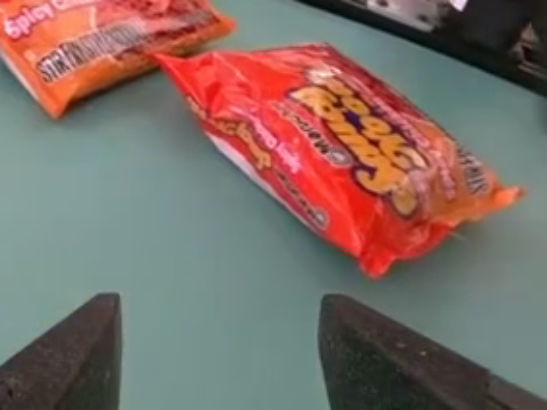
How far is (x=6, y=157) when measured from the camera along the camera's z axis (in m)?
0.248

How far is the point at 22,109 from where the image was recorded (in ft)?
0.906

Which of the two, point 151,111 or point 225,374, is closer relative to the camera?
point 225,374

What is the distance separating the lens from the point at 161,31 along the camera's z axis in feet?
1.081

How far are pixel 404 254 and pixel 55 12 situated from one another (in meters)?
0.194

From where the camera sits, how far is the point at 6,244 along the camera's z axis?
0.705 ft

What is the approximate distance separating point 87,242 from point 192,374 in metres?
0.066

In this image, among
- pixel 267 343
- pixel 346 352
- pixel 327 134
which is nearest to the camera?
pixel 346 352

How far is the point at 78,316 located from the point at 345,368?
4.1 centimetres

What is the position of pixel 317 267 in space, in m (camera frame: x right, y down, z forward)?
(0.017, 0.026, 0.262)

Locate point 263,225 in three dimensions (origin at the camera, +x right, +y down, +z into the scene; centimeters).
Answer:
(-0.5, 0.9, 27.1)

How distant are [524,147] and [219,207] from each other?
220mm

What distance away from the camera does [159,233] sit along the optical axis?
24.7cm

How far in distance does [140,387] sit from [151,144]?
5.10 inches

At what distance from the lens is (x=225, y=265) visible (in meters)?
0.245

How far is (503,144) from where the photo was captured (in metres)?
0.401

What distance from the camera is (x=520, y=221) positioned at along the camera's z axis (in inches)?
13.43

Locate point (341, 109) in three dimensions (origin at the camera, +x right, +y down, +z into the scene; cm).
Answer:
(2.9, -4.3, 29.0)

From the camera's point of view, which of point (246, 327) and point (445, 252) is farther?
point (445, 252)

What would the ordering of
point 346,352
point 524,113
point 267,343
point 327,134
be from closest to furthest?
point 346,352, point 267,343, point 327,134, point 524,113

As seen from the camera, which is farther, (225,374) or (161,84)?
(161,84)

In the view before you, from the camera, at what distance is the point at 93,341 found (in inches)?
3.22

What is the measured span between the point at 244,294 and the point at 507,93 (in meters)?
0.298
